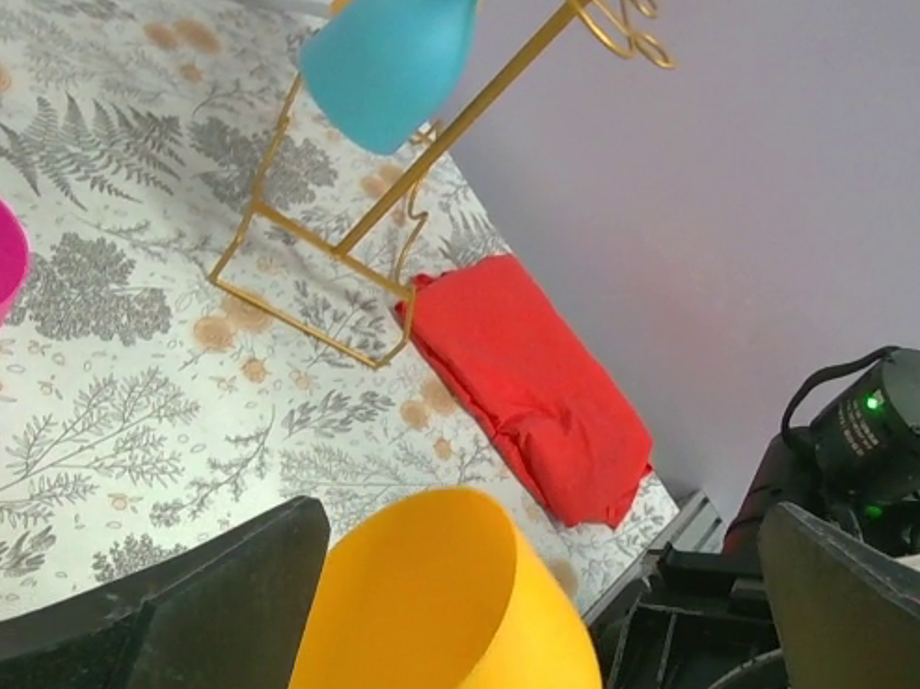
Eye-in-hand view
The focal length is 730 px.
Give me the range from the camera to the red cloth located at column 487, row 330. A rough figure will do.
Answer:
72 centimeters.
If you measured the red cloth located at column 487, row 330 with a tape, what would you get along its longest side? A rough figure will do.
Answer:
It comes to about 31 centimeters.
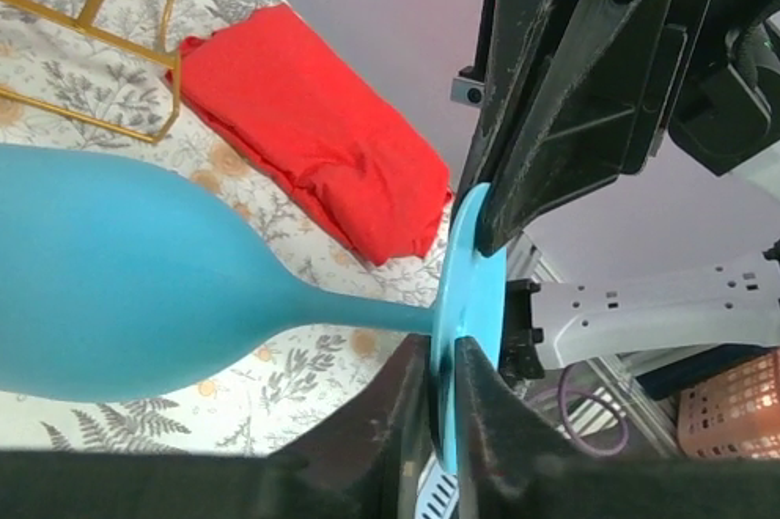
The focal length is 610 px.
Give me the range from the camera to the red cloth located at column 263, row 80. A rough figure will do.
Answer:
60 centimeters.
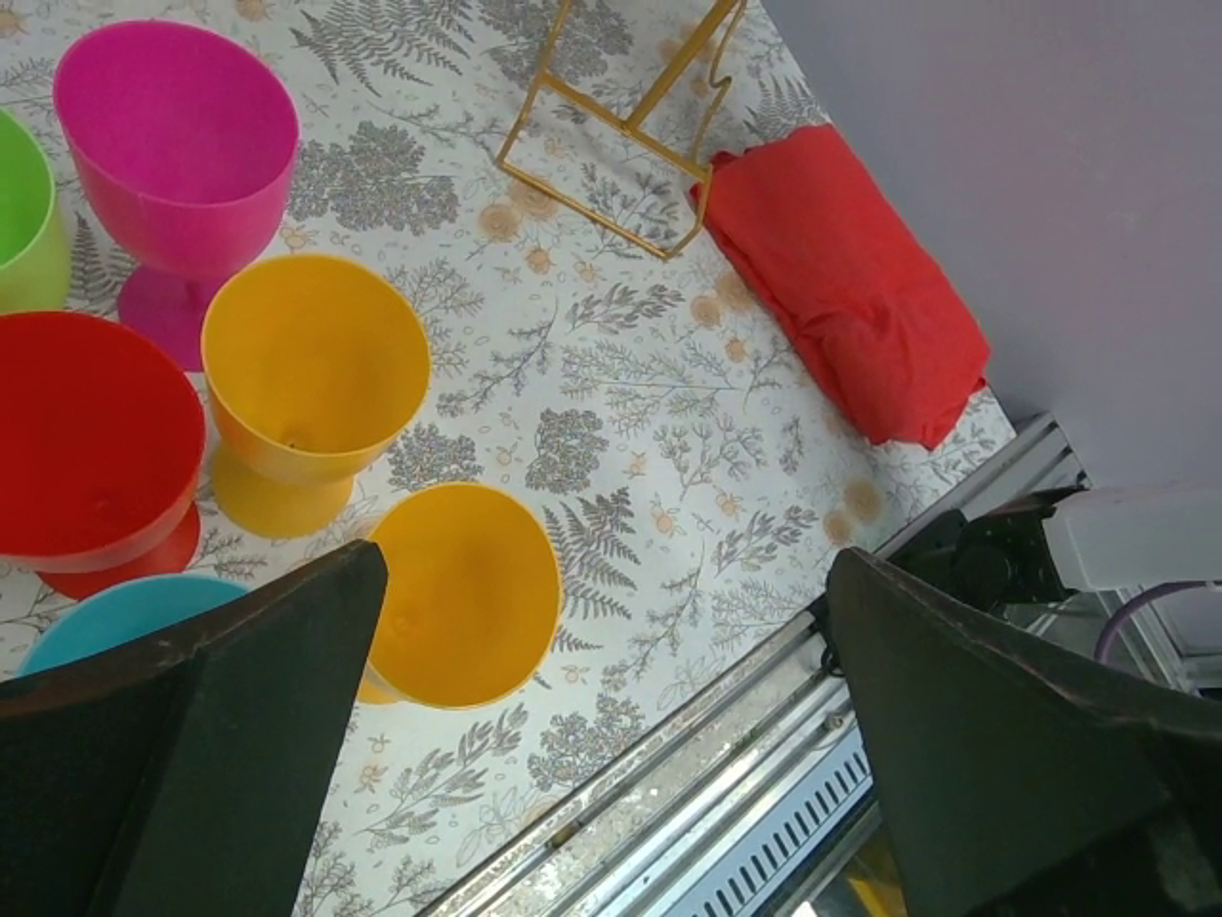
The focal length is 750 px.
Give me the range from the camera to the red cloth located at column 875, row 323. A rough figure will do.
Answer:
64 centimeters.
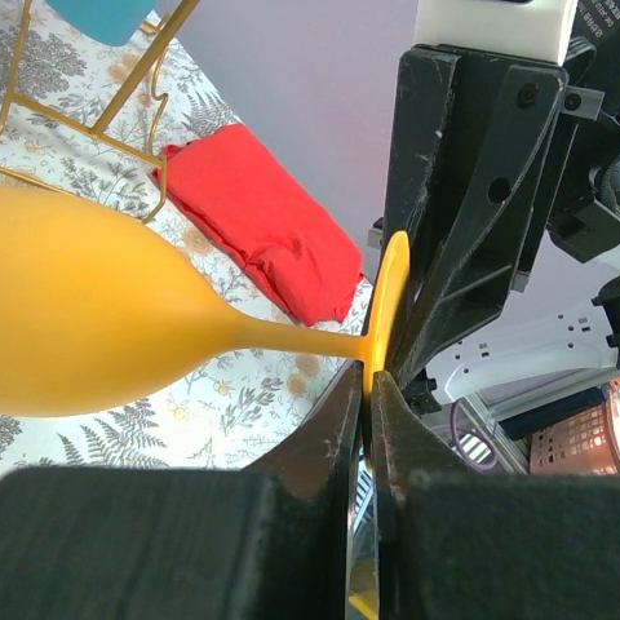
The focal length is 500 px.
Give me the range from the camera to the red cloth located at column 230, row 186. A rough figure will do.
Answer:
65 centimeters.
